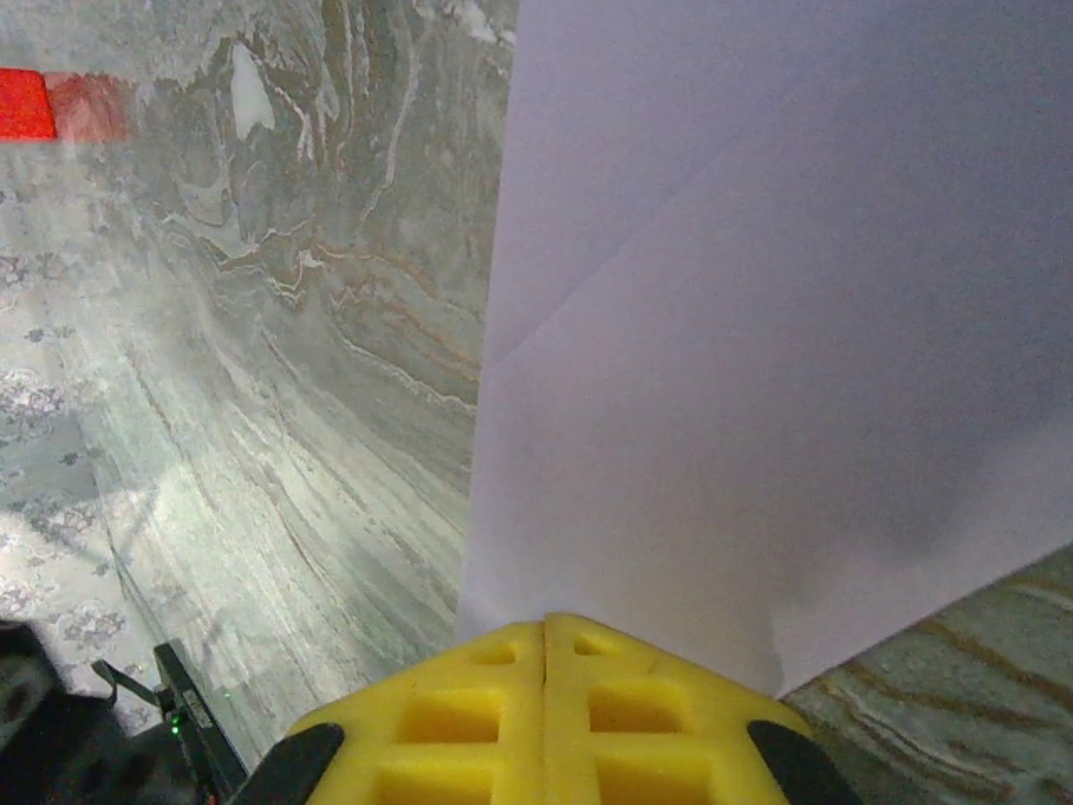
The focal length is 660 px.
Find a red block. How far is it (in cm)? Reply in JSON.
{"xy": [34, 104], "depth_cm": 30.0}
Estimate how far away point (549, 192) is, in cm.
7.6
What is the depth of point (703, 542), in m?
0.071
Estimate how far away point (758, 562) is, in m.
0.066
